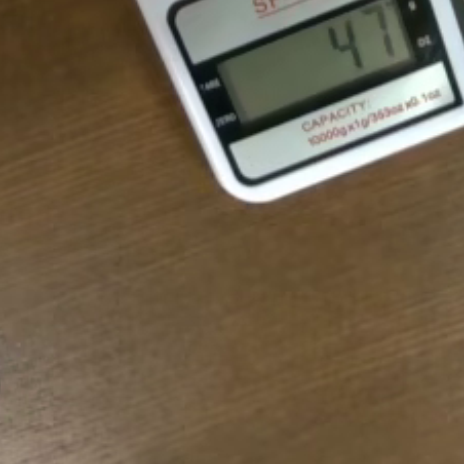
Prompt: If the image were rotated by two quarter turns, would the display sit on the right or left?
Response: left

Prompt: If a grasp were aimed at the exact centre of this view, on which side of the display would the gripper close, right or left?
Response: left

